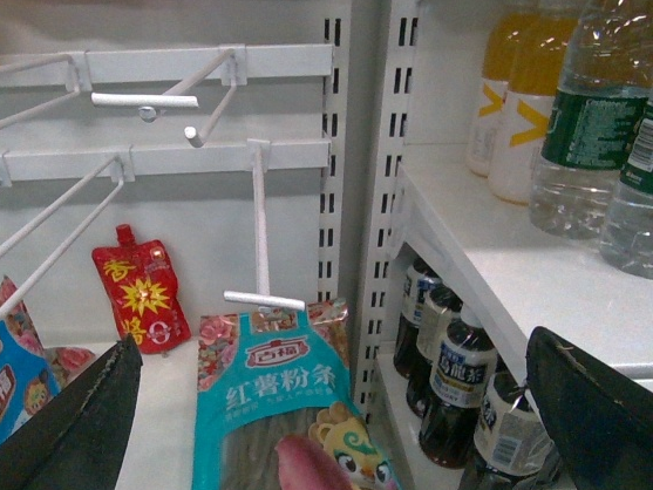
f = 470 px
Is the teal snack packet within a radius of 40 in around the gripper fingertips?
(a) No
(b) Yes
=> b
